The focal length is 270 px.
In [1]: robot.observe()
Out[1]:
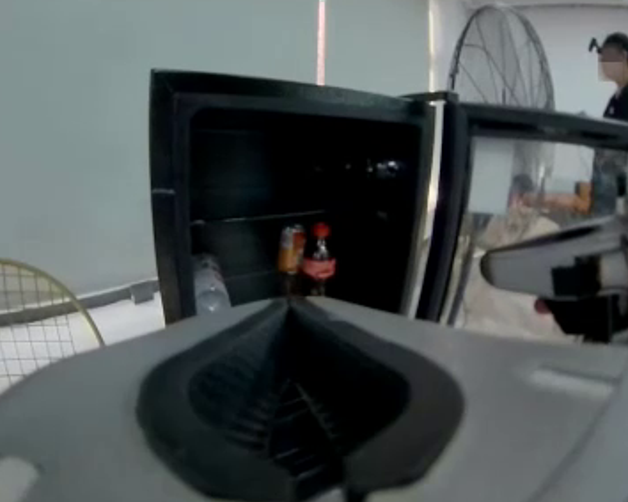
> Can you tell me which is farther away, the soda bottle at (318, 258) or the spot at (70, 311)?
My answer is the spot at (70, 311).
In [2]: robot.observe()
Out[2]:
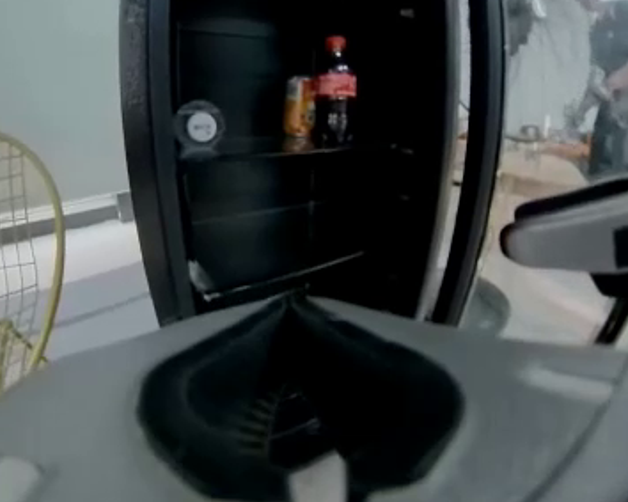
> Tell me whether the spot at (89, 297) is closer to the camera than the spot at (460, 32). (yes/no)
No
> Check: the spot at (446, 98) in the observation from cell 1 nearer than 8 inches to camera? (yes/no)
No
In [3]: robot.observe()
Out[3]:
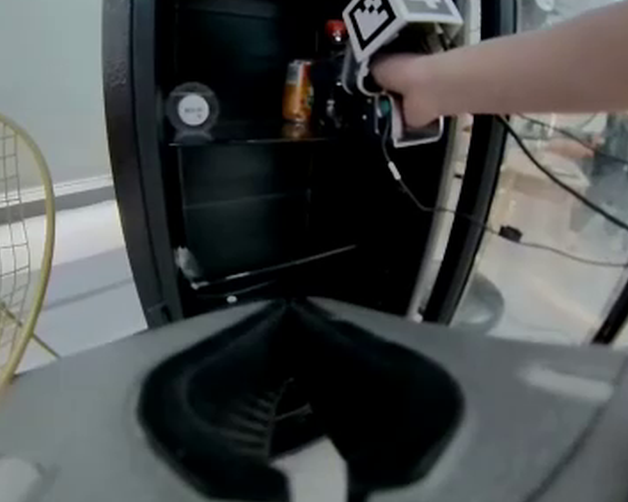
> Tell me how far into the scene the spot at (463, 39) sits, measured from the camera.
I'd say 9.0 inches.
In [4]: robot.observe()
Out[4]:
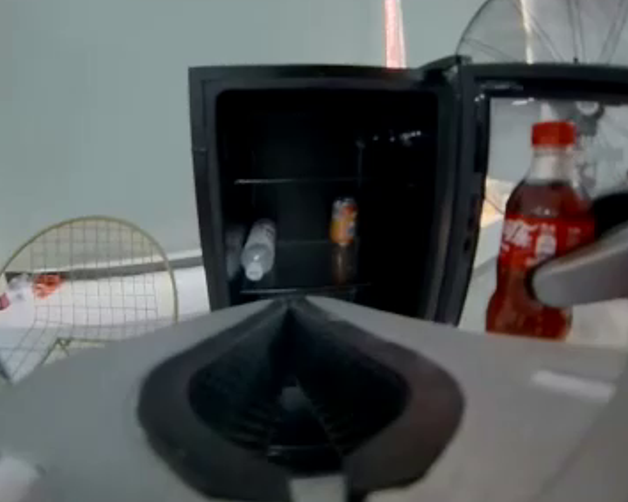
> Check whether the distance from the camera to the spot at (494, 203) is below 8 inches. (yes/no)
No
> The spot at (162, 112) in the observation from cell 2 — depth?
Maybe 5.5 inches.
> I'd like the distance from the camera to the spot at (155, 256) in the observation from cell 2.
7.4 inches from the camera.
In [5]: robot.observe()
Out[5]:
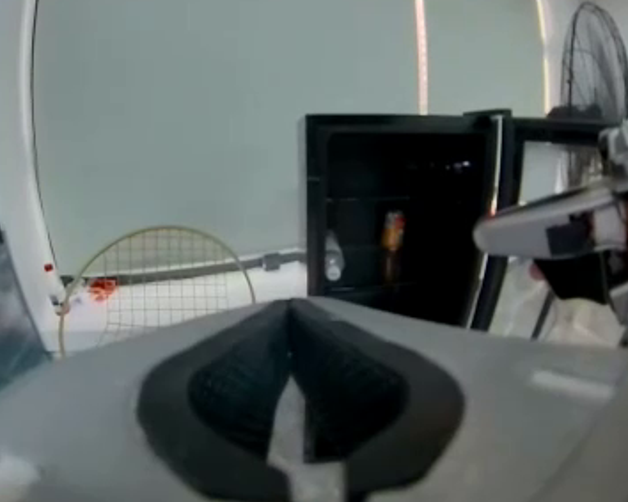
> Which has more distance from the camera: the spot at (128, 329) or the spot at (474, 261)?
That would be the spot at (128, 329).
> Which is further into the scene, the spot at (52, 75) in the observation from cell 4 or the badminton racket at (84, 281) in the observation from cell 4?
The badminton racket at (84, 281) in the observation from cell 4 is deeper.
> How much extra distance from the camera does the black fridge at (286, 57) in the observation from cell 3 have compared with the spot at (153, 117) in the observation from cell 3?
Around 10.9 inches deeper.
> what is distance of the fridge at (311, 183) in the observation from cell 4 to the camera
It's roughly 25.9 inches from the lens.
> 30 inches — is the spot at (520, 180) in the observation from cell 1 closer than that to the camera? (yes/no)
Yes
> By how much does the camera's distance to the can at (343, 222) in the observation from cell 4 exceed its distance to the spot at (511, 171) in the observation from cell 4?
It's 13.9 inches deeper.
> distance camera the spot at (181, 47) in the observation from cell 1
Close to 24.5 inches.
